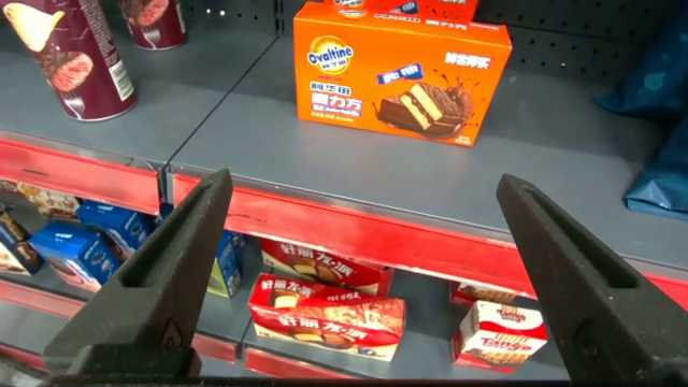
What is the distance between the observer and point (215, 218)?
108 mm

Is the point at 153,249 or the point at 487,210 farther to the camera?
the point at 487,210

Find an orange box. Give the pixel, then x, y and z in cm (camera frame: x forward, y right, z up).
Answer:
[398,70], at (31.1, 4.8, 10.4)

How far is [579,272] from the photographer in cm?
8.1

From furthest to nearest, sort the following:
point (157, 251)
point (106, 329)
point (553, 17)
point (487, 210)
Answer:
point (553, 17), point (487, 210), point (157, 251), point (106, 329)

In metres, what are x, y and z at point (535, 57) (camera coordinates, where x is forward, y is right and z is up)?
(0.464, 0.254, 0.172)

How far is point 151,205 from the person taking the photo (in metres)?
0.316

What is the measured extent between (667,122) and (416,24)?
32.6 cm

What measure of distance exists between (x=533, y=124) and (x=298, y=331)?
43.7 centimetres

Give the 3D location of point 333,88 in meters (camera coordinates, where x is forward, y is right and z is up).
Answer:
(0.332, -0.009, 0.094)

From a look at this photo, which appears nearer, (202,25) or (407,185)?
(407,185)

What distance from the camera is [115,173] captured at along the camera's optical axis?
1.013 feet

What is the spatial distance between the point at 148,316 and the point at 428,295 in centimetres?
62.5

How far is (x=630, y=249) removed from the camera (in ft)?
0.882

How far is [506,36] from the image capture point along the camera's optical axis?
0.963 feet

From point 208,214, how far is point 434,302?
1.977ft

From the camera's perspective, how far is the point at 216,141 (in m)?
0.330

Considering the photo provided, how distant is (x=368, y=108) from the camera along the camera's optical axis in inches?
13.42
